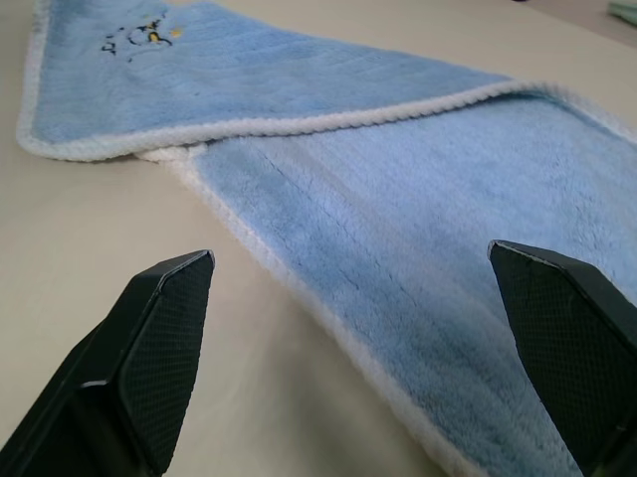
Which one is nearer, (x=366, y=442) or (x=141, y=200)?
(x=366, y=442)

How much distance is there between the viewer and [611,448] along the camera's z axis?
6.1 centimetres

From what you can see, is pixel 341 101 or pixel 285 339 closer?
pixel 285 339

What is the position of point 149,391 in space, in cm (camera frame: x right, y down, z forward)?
(-2.7, 2.5, 6.4)

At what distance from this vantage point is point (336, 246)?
17.4 centimetres

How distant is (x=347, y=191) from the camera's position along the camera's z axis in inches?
7.84

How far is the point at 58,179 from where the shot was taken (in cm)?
19.7

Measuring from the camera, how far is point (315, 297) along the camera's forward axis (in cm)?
15.8

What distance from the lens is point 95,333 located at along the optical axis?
0.064m

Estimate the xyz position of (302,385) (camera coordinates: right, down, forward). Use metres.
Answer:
(-0.004, 0.051, 0.137)

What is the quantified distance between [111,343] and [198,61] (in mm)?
265

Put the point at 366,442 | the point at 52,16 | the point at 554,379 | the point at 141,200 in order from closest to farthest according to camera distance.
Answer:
the point at 554,379, the point at 366,442, the point at 141,200, the point at 52,16

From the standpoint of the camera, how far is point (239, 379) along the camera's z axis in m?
0.138

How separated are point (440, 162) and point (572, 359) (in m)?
0.164

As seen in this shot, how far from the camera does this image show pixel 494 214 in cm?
19.3

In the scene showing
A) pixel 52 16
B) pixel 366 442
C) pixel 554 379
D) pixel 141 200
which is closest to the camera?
pixel 554 379

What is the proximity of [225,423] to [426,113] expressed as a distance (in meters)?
0.210

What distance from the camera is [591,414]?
65mm

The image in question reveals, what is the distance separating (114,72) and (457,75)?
0.234 m

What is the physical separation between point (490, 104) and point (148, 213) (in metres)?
0.223

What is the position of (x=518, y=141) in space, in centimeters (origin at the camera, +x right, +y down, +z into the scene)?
(12.3, -5.8, 23.4)

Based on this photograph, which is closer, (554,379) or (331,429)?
(554,379)

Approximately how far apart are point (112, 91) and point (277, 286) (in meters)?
0.172
